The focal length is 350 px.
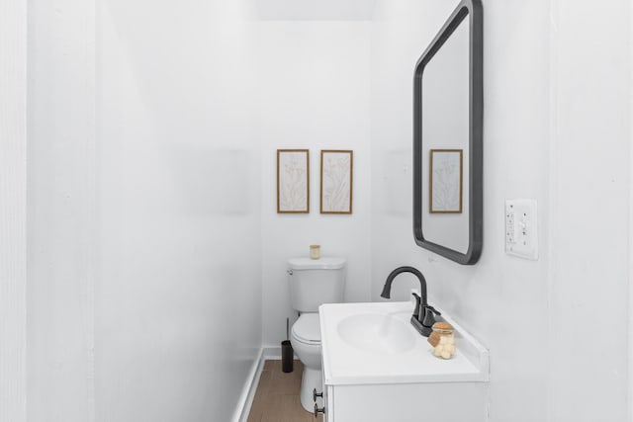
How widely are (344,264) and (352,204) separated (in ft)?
1.47

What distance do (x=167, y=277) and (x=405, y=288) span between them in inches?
43.6

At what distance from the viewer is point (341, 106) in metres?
2.49

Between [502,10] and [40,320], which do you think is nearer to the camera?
[40,320]

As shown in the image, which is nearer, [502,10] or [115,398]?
[115,398]

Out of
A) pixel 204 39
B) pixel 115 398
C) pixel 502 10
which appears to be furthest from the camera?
pixel 204 39

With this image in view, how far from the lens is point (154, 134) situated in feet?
2.87

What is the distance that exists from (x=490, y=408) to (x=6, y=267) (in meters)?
1.05

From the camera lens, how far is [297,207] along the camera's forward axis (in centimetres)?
249

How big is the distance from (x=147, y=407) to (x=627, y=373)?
3.11ft

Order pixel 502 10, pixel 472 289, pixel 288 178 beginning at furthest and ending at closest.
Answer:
pixel 288 178
pixel 472 289
pixel 502 10

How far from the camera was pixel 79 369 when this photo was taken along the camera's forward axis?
23.1 inches

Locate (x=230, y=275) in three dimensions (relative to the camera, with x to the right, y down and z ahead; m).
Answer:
(-0.40, 0.30, 1.62)

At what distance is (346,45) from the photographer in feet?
8.14

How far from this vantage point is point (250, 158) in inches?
83.2

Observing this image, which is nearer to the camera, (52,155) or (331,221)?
(52,155)

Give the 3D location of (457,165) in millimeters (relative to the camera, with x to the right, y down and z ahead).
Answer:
(432, -140, 1069)

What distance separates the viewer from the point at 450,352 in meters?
0.97

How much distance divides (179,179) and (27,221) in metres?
0.56

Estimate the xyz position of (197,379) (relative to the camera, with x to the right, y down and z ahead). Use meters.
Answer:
(-0.40, 0.57, 1.17)

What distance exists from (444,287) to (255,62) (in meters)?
1.83

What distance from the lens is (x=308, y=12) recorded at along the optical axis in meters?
2.38

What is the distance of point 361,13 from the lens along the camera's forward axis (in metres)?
2.39
